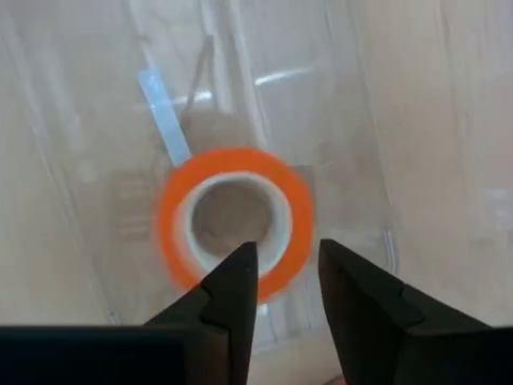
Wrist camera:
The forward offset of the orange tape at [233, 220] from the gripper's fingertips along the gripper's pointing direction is 5.5 cm.
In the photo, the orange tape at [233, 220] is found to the left of the gripper.
